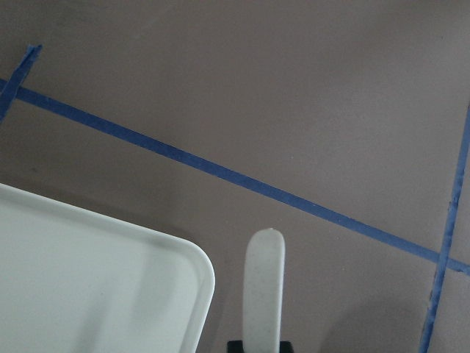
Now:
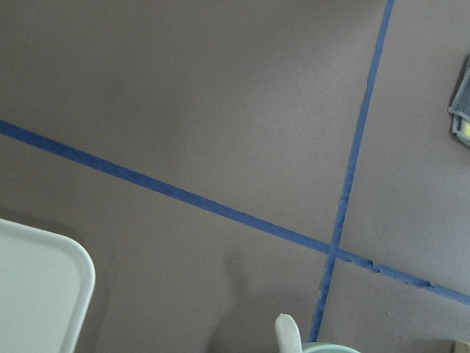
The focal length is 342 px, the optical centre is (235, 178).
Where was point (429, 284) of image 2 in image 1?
out of view
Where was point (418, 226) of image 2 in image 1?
out of view
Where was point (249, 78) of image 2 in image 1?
[353, 80]
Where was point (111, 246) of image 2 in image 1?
[227, 251]
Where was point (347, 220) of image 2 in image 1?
[457, 228]
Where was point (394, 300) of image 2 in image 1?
out of view
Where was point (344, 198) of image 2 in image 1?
[453, 204]
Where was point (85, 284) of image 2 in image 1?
[206, 287]
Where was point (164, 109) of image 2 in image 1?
[272, 114]
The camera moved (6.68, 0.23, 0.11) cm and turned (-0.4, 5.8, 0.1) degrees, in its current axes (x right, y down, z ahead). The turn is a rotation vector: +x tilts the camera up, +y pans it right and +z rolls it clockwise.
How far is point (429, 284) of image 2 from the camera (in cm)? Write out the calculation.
Same point in image 1: out of view, so can't triangulate
Depth by eye ≈ 37.9 cm
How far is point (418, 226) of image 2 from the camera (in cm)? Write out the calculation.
Same point in image 1: out of view, so can't triangulate
Depth by eye ≈ 38.5 cm
